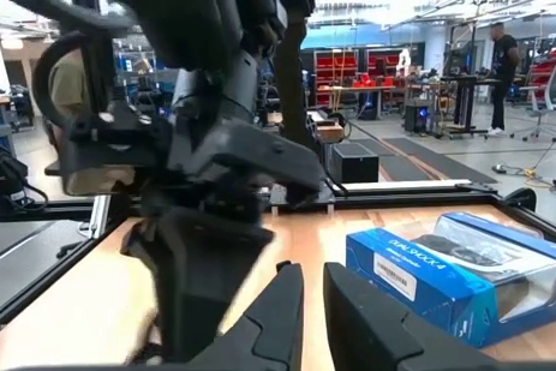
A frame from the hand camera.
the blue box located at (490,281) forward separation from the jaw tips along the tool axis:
22.1 centimeters.
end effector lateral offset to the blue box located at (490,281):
18.8 centimeters right.
